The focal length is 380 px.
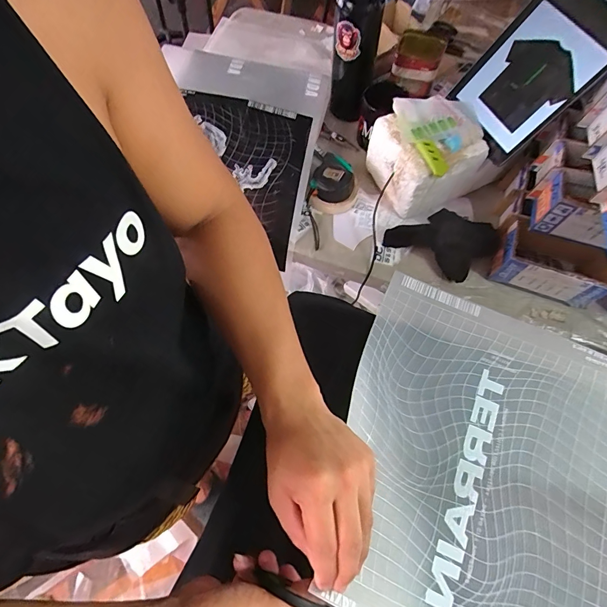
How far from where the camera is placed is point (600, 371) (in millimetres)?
443

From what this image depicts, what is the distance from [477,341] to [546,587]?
0.797 ft

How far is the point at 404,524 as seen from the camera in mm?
369

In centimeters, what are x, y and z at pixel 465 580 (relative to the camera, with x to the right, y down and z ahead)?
(15.3, 26.2, 35.8)

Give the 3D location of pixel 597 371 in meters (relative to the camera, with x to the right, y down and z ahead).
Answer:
(0.342, 0.079, 0.442)

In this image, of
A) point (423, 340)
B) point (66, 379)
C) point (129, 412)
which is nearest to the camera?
point (66, 379)

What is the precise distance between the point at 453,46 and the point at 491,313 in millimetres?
877

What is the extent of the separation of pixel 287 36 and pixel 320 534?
0.985 m

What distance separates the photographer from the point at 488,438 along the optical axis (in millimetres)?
410

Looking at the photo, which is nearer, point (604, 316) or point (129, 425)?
point (129, 425)

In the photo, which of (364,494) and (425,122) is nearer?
(364,494)

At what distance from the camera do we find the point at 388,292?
477 millimetres

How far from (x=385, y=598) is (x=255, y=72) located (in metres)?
0.806

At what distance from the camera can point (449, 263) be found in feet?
2.028

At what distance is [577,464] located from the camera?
15.83 inches

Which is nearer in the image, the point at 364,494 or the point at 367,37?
the point at 364,494

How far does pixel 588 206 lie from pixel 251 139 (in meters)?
0.517

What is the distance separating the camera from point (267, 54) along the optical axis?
83.5cm

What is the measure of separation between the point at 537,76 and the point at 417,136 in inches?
7.31

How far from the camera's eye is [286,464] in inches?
11.59

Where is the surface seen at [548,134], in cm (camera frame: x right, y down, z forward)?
(40.6, -28.1, 62.9)

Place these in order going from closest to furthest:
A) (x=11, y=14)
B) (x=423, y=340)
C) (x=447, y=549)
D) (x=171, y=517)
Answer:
1. (x=11, y=14)
2. (x=447, y=549)
3. (x=423, y=340)
4. (x=171, y=517)

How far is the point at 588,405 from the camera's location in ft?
1.395
